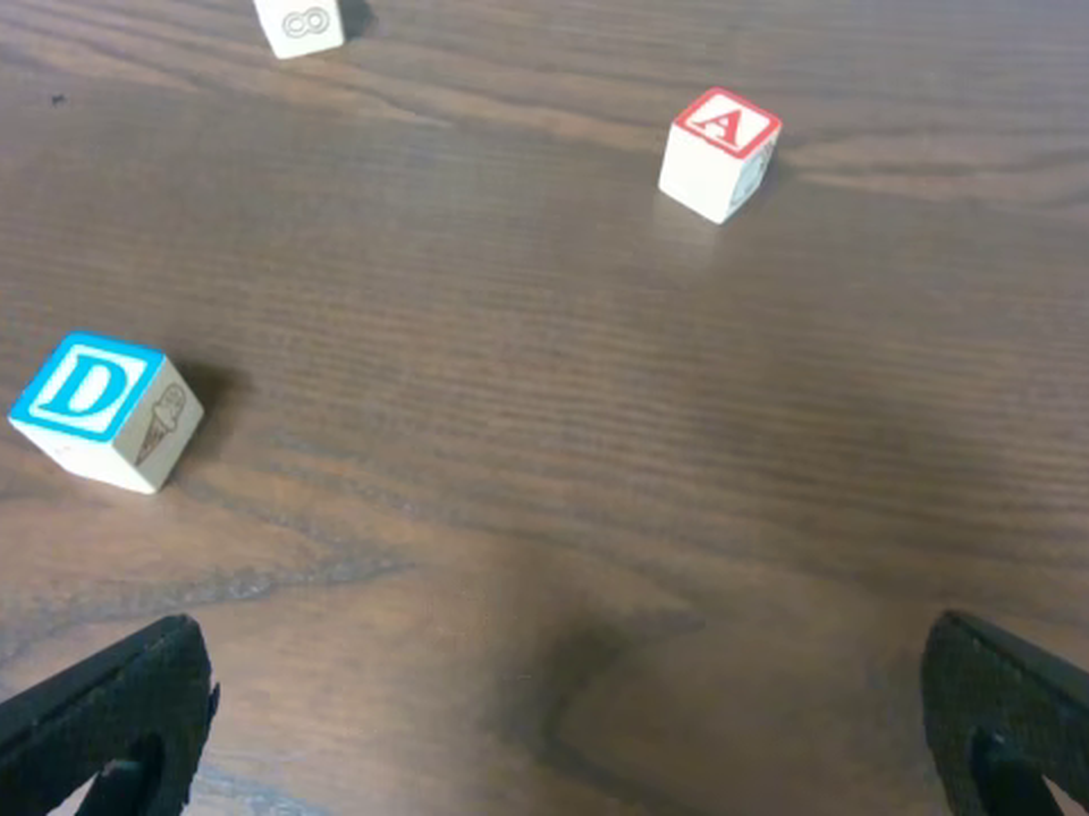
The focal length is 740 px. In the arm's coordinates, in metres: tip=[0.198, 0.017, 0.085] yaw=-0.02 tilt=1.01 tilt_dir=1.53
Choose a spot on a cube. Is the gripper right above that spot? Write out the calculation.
Cube: pixel (110, 411)
Spot straight below the gripper: (539, 771)
Gap right in the picture: about -0.114 m
Gap up in the picture: about 0.078 m
Picture right, in the arm's axes = (cos(yaw), sin(yaw)) = (cos(-0.02), sin(-0.02)) = (1.000, -0.020)
Picture up, in the arm's axes = (-sin(yaw), cos(yaw)) = (0.020, 1.000)
Move = gap right * picture right + gap up * picture up = -0.114 * (1.000, -0.020) + 0.078 * (0.020, 1.000) = (-0.112, 0.080) m
Goal = tip + move = (0.198, 0.017) + (-0.112, 0.080) = (0.086, 0.097) m
Length of the move = sqrt((-0.112)^2 + 0.080^2) = 0.138 m
Lined up (within 0.02 m)? 0.138 >= 0.02, so no
